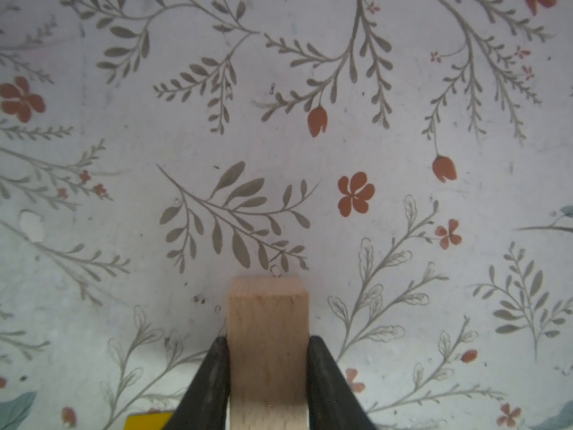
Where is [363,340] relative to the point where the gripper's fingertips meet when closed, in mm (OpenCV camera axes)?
(41, 2, 16)

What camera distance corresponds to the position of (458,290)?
114mm

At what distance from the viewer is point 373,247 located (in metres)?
0.10

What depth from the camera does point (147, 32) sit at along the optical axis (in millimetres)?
83

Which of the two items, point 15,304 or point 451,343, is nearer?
point 15,304

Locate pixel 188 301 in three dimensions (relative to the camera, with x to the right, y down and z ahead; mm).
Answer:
(-41, 33, 97)

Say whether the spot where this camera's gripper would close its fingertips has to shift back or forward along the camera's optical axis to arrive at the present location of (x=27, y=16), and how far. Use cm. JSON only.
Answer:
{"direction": "back", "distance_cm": 1.7}

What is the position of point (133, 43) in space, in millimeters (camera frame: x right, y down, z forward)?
(-55, -58, 83)

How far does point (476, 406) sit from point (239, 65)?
178 millimetres

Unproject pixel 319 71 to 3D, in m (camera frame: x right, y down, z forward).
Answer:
(0.012, -0.052, 0.094)

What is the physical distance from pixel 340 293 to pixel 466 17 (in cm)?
11.5

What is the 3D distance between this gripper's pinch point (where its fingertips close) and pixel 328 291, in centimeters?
3.3

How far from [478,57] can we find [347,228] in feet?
0.27

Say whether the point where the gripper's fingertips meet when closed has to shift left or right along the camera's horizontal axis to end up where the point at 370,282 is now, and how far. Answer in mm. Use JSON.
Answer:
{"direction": "right", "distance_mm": 43}

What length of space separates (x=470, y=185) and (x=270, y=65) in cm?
9.6

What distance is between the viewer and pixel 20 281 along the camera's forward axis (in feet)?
0.28

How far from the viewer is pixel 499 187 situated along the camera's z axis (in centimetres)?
11.0

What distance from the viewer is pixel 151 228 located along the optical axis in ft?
0.30

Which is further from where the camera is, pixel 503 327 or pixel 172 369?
pixel 503 327

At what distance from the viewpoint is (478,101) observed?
104 mm

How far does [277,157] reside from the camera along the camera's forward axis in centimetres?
9.5

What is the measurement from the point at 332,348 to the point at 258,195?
71mm

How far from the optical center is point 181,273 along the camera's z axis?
95 mm

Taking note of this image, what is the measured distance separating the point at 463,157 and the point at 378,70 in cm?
5.0
